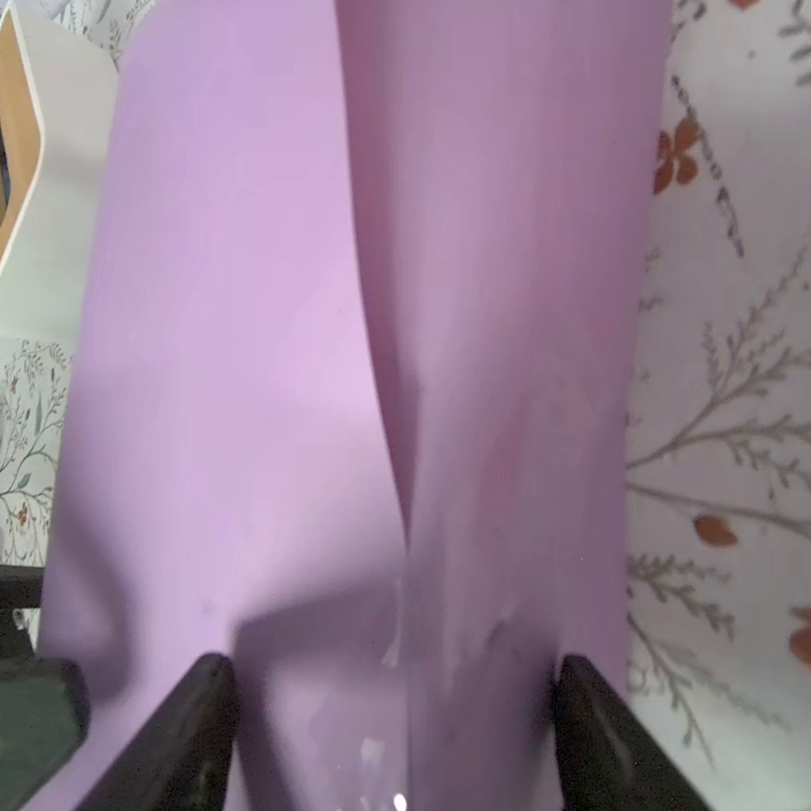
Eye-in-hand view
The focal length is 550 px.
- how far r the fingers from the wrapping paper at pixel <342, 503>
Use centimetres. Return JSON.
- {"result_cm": 3.8}
